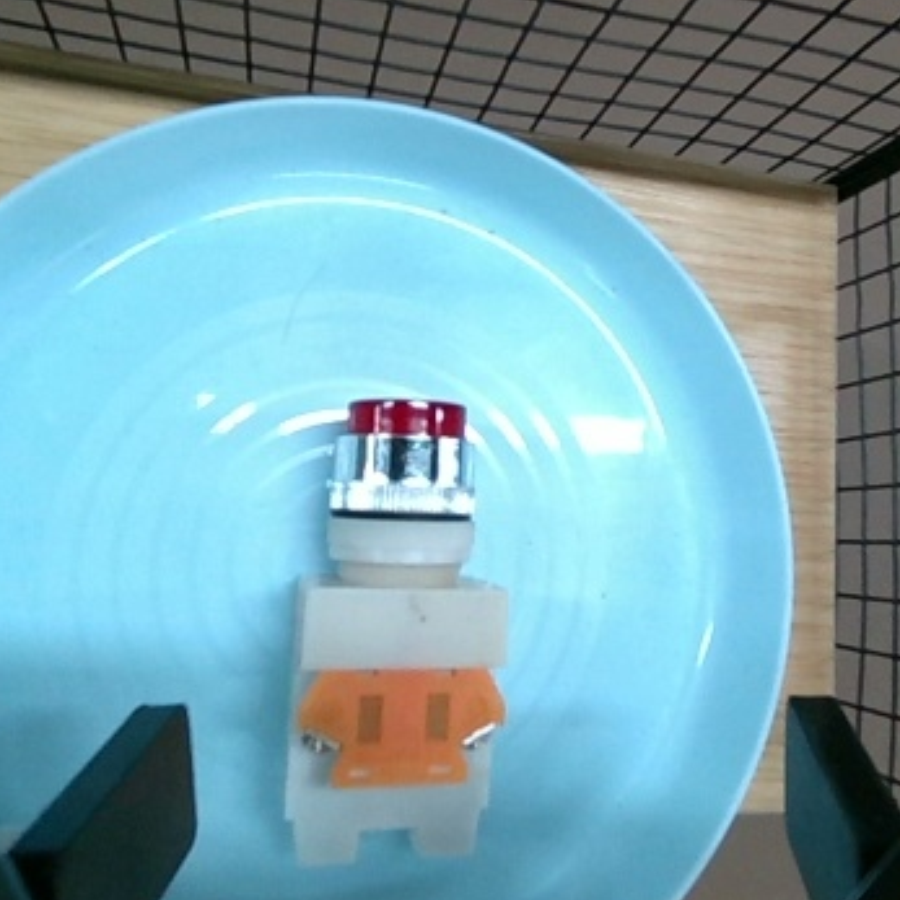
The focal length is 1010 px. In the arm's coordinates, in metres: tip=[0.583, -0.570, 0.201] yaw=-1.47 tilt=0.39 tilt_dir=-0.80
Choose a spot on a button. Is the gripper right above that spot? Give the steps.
Button: pixel (400, 644)
Where the gripper would land: (454, 688)
Offset right in the picture ≈ -0.010 m
Offset up in the picture ≈ 0.009 m
Picture right, in the arm's axes = (cos(yaw), sin(yaw)) = (cos(-1.47), sin(-1.47)) = (0.101, -0.995)
Picture up, in the arm's axes = (-sin(yaw), cos(yaw)) = (0.995, 0.101)
Move = offset right · picture right + offset up · picture up = -0.010 · (0.101, -0.995) + 0.009 · (0.995, 0.101) = (0.008, 0.011) m
Target = tip + move = (0.583, -0.570) + (0.008, 0.011) = (0.591, -0.559) m
Distance to move = √(0.008² + 0.011²) = 0.014 m
Lined up (within 0.02 m)? 0.014 < 0.02, so yes
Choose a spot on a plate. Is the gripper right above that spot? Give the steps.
Plate: pixel (6, 488)
Where the gripper would land: (454, 688)
Offset right in the picture ≈ -0.083 m
Offset up in the picture ≈ 0.041 m
Picture right, in the arm's axes = (cos(yaw), sin(yaw)) = (cos(-1.47), sin(-1.47)) = (0.101, -0.995)
Picture up, in the arm's axes = (-sin(yaw), cos(yaw)) = (0.995, 0.101)
Move = offset right · picture right + offset up · picture up = -0.083 · (0.101, -0.995) + 0.041 · (0.995, 0.101) = (0.032, 0.087) m
Target = tip + move = (0.583, -0.570) + (0.032, 0.087) = (0.615, -0.483) m
Distance to move = √(0.032² + 0.087²) = 0.093 m
Lined up (within 0.02 m)? 0.093 ≥ 0.02, so no
